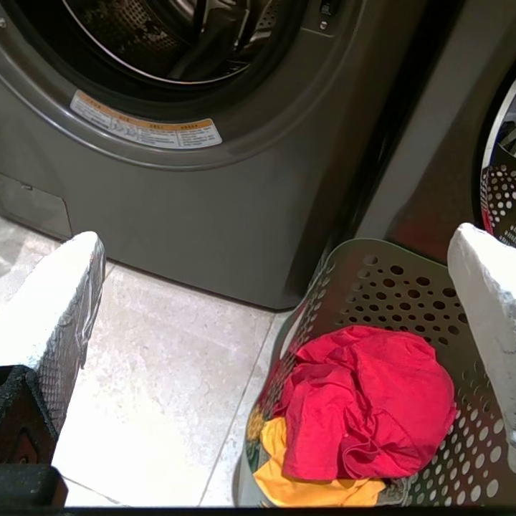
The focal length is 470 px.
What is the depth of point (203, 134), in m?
0.673
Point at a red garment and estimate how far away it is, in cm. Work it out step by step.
Location: (367, 402)
Endpoints: (276, 406), (453, 398)
Apparent size = √((453 − 276)² + (406 − 398)²) = 177 px
Actual size ≈ 25.3 cm
Distance from the camera = focal length × actual size / apparent size = 470 × 25.3 / 177 = 67.2 cm
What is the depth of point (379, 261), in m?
0.666
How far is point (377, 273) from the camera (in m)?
0.681
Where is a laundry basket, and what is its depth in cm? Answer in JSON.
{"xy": [383, 287], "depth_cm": 69.2}
